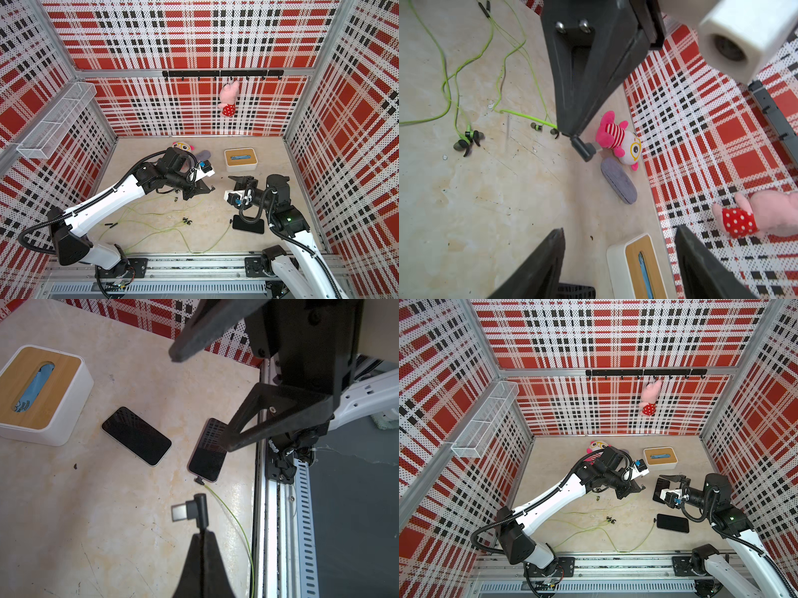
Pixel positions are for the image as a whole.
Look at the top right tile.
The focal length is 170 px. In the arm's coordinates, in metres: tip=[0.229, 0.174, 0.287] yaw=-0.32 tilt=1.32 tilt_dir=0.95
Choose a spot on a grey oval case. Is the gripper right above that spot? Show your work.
Grey oval case: at (619, 184)
Going straight down, the gripper lands at: (467, 276)
Error right in the image ≈ 0.259 m
Error up in the image ≈ 0.229 m
Image right, in the arm's axes = (cos(yaw), sin(yaw)) = (cos(-0.32), sin(-0.32)) = (0.949, -0.315)
Image up, in the arm's axes = (-sin(yaw), cos(yaw)) = (0.315, 0.949)
Move = error right · image right + error up · image up = 0.259 · (0.949, -0.315) + 0.229 · (0.315, 0.949) = (0.318, 0.136) m
Target = tip + move = (0.229, 0.174) + (0.318, 0.136) = (0.547, 0.310) m
Distance to move = √(0.318² + 0.136²) = 0.346 m
Lined up (within 0.02 m)? 0.346 ≥ 0.02, so no
